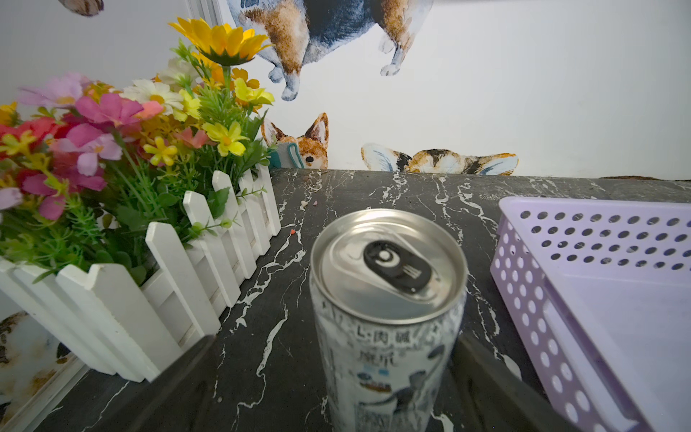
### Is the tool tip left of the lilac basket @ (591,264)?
Yep

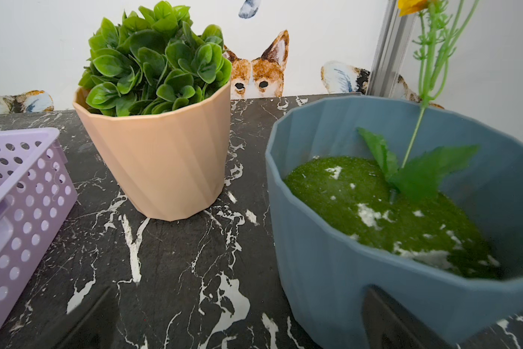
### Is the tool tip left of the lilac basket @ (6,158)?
Nope

